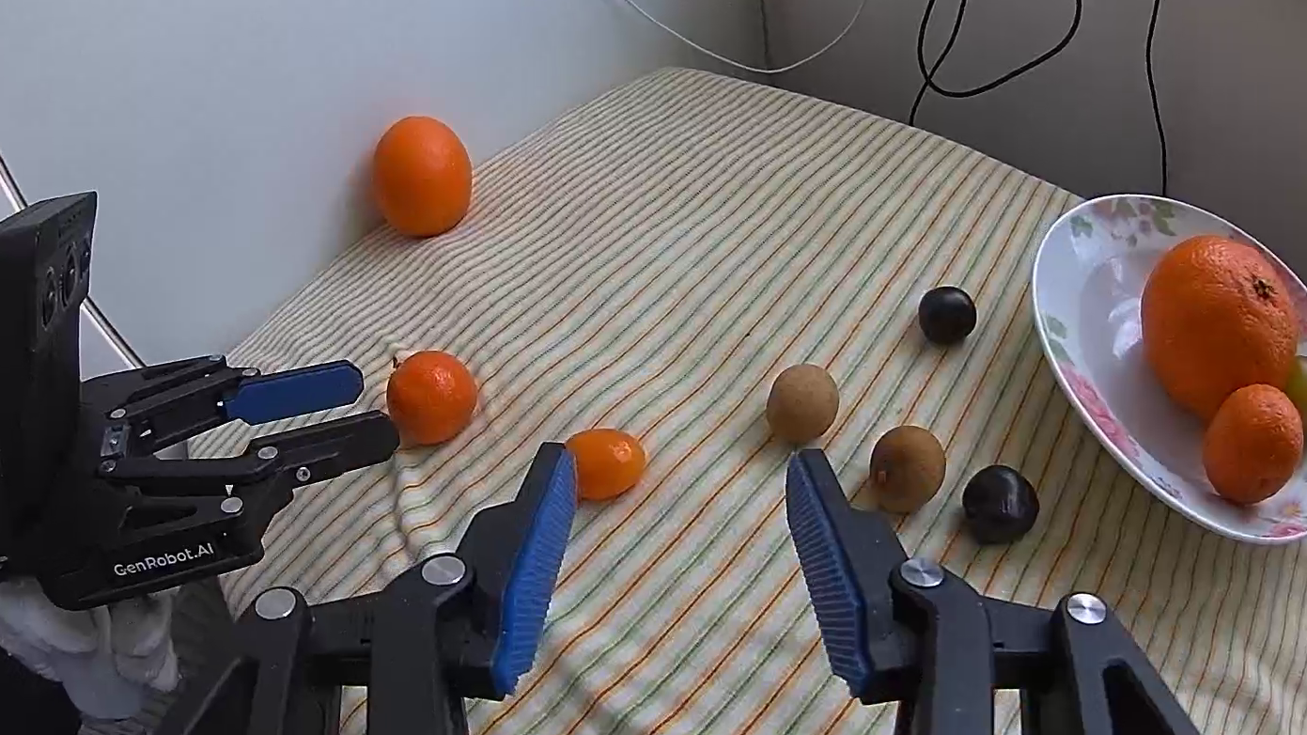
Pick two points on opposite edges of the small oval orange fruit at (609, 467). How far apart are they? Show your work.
Physical size ~ 2.3 cm
Edge pixels: (600, 428), (617, 495)
Size in the image = sqrt((617 - 600)**2 + (495 - 428)**2) = 69 px
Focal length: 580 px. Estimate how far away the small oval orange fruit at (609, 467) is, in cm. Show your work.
Distance = focal length * physical size / size in the image = 580 * 2.3 / 69 = 19.3 cm
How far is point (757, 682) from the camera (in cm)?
13.9
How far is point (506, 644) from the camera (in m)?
0.07
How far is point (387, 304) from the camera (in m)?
0.29
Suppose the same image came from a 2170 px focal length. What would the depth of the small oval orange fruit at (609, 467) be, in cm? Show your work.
Distance = focal length * physical size / size in the image = 2170 * 2.3 / 69 = 72.3 cm
